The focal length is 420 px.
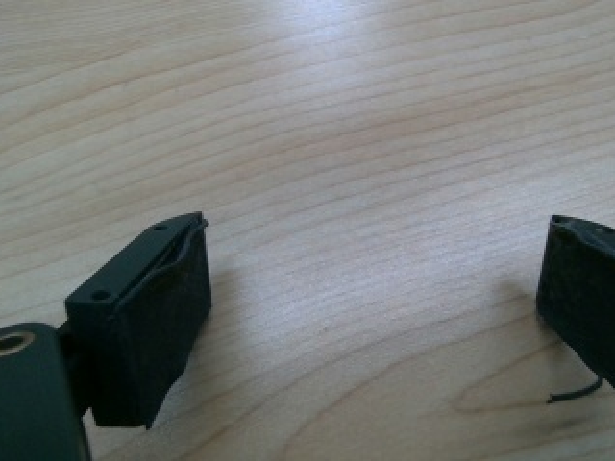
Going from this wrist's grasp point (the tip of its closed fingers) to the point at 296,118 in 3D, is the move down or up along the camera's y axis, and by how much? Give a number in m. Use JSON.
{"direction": "up", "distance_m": 0.037}

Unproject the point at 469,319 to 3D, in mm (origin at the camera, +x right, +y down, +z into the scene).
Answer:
(40, 22, 100)

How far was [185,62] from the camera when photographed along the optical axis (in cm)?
14.4

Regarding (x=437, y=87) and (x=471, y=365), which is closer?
(x=471, y=365)

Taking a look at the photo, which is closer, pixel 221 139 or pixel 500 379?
pixel 500 379

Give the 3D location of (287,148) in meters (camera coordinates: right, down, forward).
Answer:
(-0.006, -0.025, 0.126)

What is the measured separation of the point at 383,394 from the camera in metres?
0.095

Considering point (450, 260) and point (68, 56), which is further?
point (68, 56)

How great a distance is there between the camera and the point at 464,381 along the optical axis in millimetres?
94

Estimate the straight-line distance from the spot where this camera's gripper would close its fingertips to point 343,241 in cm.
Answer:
0.7

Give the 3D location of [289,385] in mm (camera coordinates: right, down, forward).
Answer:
(-4, 36, 97)

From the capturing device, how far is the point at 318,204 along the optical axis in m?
0.117

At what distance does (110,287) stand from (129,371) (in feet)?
0.043

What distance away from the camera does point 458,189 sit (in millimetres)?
117

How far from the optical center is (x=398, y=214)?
115 millimetres

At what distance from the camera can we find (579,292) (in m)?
0.076

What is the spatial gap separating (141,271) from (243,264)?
0.141ft

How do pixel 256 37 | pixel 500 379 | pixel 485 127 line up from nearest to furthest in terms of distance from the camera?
pixel 500 379
pixel 485 127
pixel 256 37

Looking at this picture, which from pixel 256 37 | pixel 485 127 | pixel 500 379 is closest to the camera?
pixel 500 379

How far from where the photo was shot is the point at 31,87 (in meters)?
0.142

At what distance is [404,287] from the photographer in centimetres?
10.5

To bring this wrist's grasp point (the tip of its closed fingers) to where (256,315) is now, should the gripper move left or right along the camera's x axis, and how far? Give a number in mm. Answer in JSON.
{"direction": "left", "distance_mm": 29}

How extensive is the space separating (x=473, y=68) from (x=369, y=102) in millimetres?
39

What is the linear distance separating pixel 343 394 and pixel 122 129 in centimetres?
10.2

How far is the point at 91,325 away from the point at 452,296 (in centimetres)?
8.0

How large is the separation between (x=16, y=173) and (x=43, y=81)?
0.037 metres

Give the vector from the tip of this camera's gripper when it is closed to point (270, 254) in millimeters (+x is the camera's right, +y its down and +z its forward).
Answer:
(-26, 4, 1)
